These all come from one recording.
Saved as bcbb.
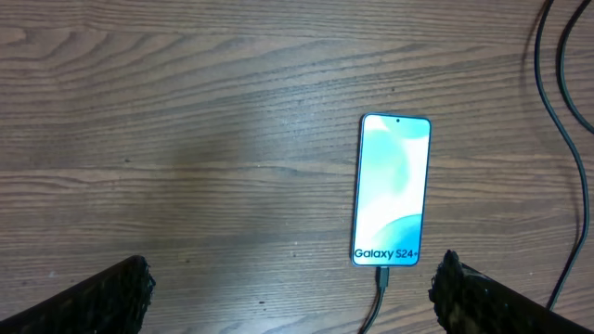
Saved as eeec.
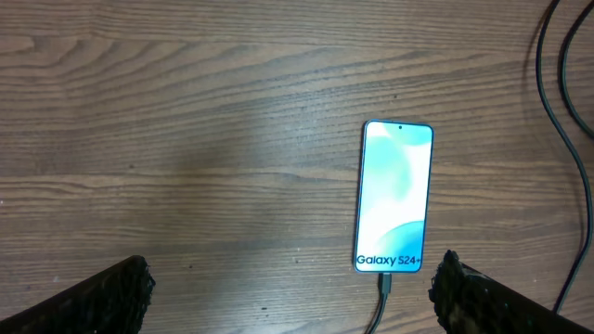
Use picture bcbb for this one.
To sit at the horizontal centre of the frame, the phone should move left.
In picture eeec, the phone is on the right.
